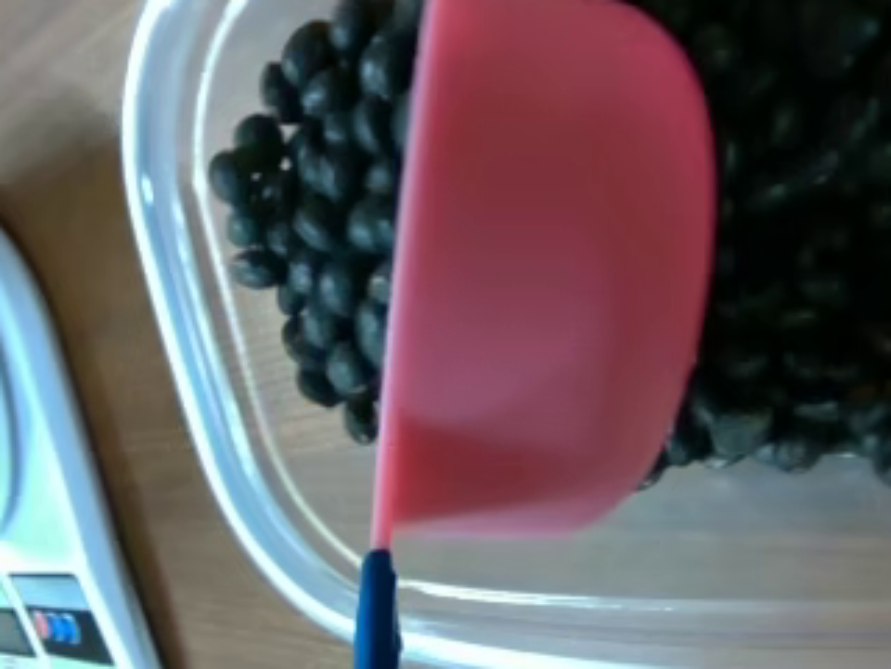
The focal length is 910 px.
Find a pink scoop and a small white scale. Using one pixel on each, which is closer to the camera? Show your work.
Pink scoop: at (555, 204), depth ≈ 10.0 cm
Small white scale: at (32, 567), depth ≈ 35.7 cm
Depths: 10.0 < 35.7
Closer to the camera: pink scoop
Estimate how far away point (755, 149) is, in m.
0.129
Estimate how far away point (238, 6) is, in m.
0.141
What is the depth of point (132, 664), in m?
0.334
